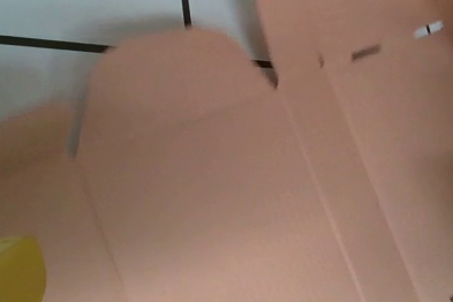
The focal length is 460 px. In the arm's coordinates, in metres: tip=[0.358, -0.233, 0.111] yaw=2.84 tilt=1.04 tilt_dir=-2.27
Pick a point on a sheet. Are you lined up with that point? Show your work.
Sheet: at (242, 196)
Spot straight below the gripper: (120, 285)
Offset right in the image ≈ 0.050 m
Offset up in the image ≈ 0.040 m
Image right, in the arm's axes = (cos(yaw), sin(yaw)) = (cos(2.84), sin(2.84)) = (-0.955, 0.297)
Image up, in the arm's axes = (-sin(yaw), cos(yaw)) = (-0.297, -0.955)
Move = offset right × image right + offset up × image up = 0.050 × (-0.955, 0.297) + 0.040 × (-0.297, -0.955) = (-0.060, -0.023) m
Target = tip + move = (0.358, -0.233) + (-0.060, -0.023) = (0.298, -0.256) m
Distance to move = √((-0.060)² + (-0.023)²) = 0.064 m
Lined up (within 0.02 m)? 0.064 ≥ 0.02, so no
